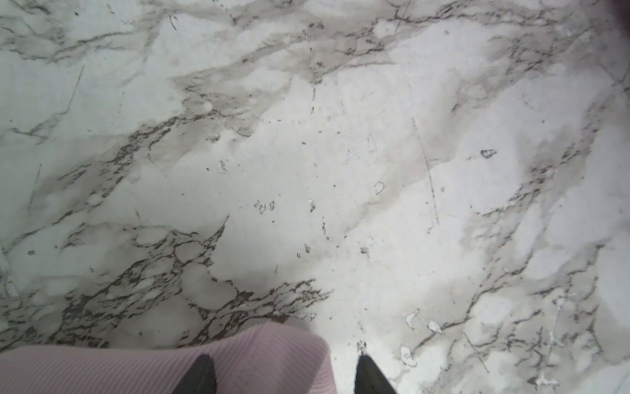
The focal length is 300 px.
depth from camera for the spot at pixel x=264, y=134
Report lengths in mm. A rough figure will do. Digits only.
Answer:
149
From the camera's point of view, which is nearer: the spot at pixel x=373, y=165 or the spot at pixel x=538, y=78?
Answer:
spot at pixel x=373, y=165
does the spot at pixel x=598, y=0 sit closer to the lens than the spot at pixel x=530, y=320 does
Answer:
No.
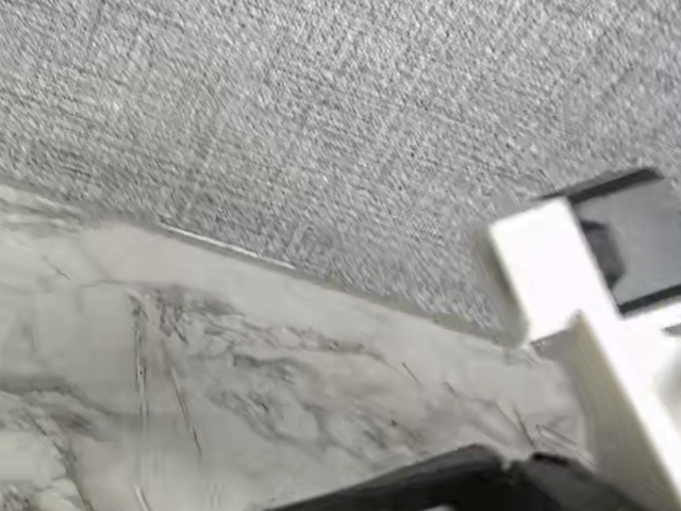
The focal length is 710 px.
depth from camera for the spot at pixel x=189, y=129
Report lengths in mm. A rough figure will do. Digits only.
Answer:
652
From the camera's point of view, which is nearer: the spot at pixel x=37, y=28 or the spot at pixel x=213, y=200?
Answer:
spot at pixel x=37, y=28
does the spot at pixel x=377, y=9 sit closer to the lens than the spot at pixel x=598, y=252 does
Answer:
No.
